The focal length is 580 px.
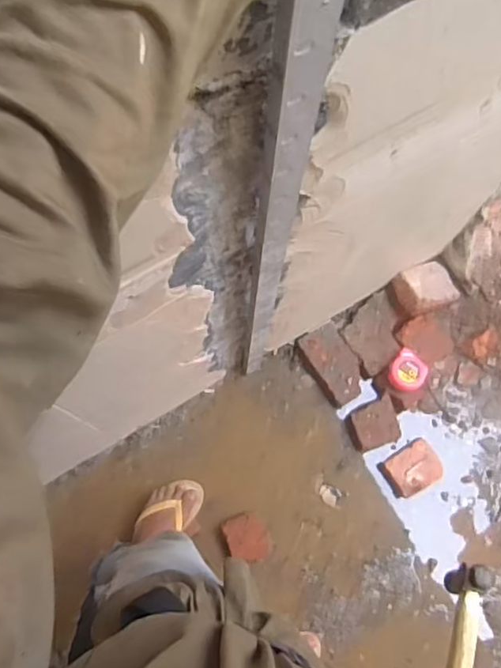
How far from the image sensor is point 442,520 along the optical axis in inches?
51.49

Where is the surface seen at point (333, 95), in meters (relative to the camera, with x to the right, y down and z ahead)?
(0.073, -0.207, 0.535)

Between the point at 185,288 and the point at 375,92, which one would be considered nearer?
the point at 375,92

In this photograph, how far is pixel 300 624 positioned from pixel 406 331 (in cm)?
72.6

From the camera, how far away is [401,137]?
68.7 centimetres

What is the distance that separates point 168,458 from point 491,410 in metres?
0.790

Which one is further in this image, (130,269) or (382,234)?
(382,234)

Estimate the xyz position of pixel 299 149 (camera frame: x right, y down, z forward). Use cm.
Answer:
(4.3, -16.2, 53.6)

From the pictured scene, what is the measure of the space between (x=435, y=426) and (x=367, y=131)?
931 mm

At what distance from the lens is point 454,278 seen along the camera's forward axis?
142.3 cm

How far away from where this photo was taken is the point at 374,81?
21.37 inches

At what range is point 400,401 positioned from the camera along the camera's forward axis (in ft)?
4.557

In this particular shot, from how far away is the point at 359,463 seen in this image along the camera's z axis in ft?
4.399

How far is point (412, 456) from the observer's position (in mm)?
1330

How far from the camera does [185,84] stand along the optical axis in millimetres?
278

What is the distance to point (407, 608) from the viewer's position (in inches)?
49.90

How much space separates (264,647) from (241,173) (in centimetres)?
43.0

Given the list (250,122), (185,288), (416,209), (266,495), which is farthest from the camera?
(266,495)

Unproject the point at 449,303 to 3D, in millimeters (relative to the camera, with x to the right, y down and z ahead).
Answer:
(480, -67, 1417)

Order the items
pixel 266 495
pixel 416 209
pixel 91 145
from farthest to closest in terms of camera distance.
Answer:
pixel 266 495, pixel 416 209, pixel 91 145

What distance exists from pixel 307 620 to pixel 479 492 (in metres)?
0.500

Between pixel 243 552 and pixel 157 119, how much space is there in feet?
3.802

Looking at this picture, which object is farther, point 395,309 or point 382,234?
point 395,309
